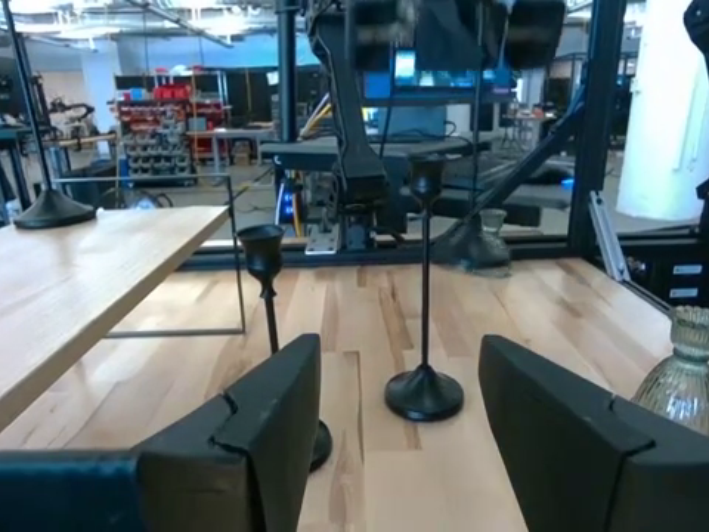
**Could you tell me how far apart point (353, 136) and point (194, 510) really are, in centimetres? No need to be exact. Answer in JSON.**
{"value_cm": 67}

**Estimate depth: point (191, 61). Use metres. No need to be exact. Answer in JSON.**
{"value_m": 3.20}

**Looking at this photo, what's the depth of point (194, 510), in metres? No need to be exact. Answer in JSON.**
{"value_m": 0.04}

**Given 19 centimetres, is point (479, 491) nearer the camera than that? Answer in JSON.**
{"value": false}

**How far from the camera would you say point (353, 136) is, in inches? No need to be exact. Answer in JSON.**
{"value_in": 27}

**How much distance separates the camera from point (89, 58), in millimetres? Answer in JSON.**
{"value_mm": 3151}

